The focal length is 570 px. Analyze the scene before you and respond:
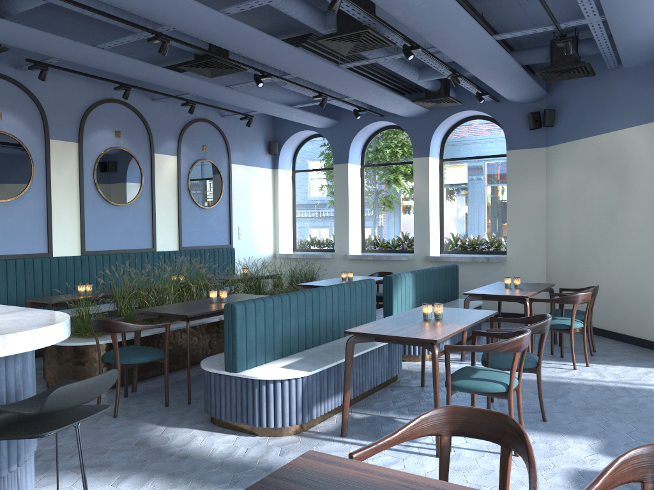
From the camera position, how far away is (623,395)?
490 cm

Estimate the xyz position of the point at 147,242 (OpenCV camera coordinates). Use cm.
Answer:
(-276, -3, 870)

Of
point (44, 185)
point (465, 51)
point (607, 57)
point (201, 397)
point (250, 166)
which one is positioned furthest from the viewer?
point (250, 166)

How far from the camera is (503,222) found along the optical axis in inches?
375

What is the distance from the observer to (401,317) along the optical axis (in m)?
4.57

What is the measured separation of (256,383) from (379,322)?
1037mm

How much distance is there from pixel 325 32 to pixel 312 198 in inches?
222

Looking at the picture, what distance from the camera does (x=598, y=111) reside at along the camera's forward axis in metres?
7.52

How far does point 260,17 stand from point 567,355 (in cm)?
522

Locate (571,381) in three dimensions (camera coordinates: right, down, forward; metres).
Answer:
(2.32, 1.30, 5.38)

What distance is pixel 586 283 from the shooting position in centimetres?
782

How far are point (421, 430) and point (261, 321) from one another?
7.49 ft

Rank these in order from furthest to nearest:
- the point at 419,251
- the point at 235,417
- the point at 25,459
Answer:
the point at 419,251 > the point at 235,417 > the point at 25,459

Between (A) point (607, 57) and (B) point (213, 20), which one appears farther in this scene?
(A) point (607, 57)

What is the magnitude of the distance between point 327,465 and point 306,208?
1000 centimetres

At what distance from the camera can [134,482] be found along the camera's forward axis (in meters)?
3.33

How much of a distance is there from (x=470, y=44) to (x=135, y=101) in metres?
5.07

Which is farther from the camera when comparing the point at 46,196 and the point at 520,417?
the point at 46,196

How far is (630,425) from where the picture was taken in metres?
4.18

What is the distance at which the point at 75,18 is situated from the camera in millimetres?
6444

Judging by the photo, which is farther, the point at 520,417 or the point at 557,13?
the point at 557,13

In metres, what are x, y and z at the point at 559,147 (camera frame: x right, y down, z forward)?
(3.42, -1.44, 8.35)

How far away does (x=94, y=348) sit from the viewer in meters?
5.18
